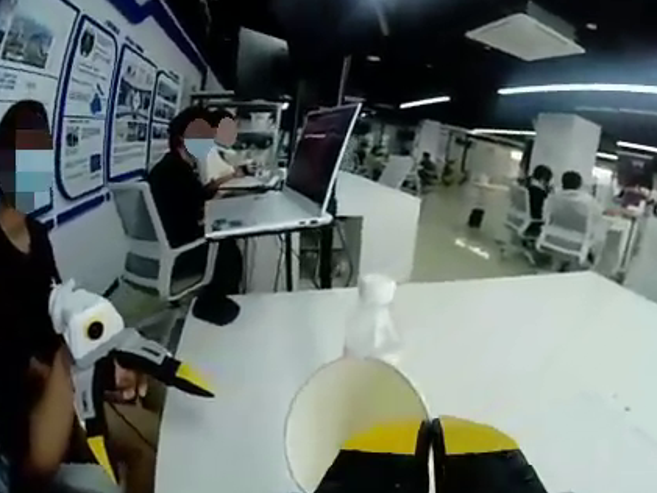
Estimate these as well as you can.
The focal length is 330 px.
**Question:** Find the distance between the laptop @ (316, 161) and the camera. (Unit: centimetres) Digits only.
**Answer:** 78

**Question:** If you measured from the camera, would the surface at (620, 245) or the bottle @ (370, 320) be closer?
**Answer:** bottle @ (370, 320)

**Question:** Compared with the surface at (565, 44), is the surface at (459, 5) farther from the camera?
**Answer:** Yep.

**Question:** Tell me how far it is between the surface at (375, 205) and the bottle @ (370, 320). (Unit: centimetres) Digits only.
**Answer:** 184

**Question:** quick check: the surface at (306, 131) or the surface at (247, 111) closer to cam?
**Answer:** surface at (306, 131)

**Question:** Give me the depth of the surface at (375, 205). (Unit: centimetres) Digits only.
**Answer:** 208

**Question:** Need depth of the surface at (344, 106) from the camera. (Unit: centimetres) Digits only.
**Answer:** 71

